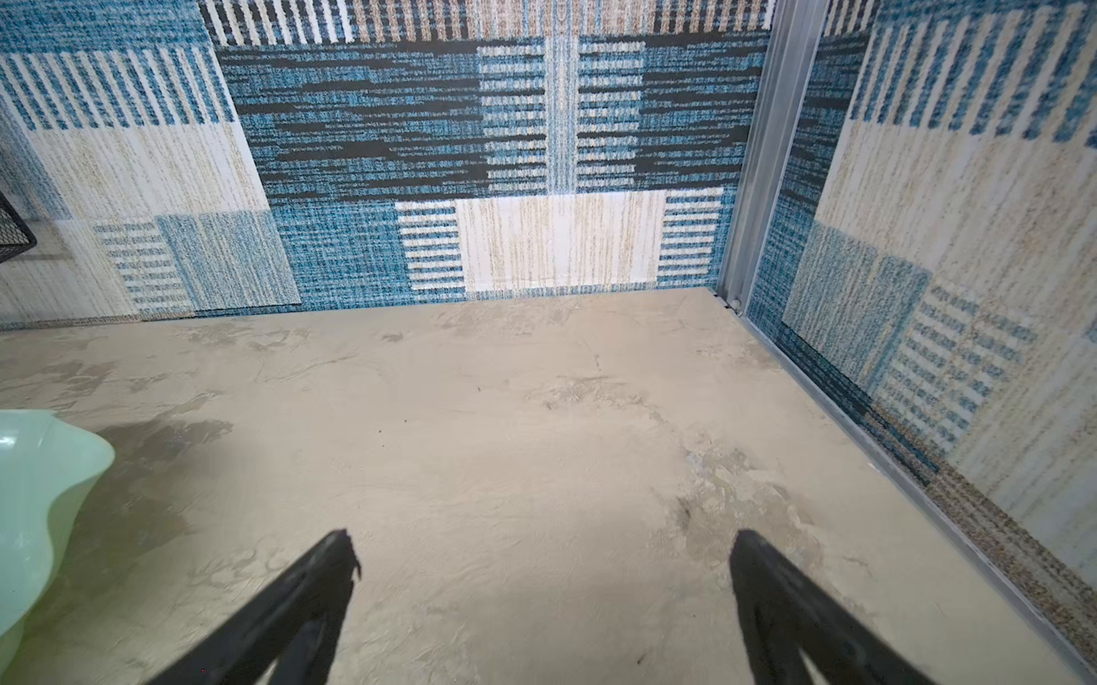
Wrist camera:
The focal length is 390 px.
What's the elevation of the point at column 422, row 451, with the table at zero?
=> 0.0 centimetres
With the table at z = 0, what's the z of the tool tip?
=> 12.2 centimetres
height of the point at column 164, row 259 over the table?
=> 5.4 centimetres
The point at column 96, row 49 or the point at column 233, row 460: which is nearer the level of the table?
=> The point at column 233, row 460
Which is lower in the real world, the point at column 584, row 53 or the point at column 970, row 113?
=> The point at column 970, row 113
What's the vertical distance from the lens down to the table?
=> 21.5 centimetres
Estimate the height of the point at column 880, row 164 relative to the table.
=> 15.5 centimetres
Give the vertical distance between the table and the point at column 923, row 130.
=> 18.2 centimetres
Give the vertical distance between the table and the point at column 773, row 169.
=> 13.1 centimetres
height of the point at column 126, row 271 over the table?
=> 4.1 centimetres
